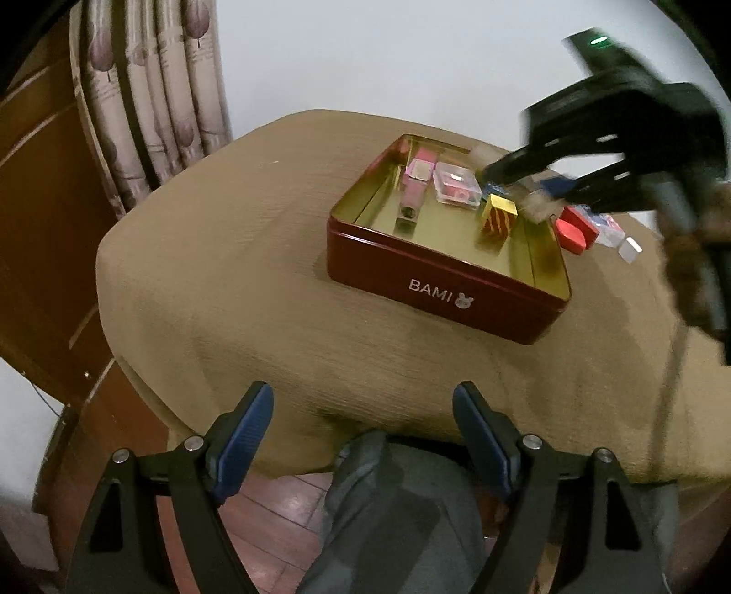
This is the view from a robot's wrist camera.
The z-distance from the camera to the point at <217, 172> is 346 millimetres.
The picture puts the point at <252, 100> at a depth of 594 millimetres.
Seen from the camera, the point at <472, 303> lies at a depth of 179 millimetres.
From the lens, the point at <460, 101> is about 449 millimetres away.
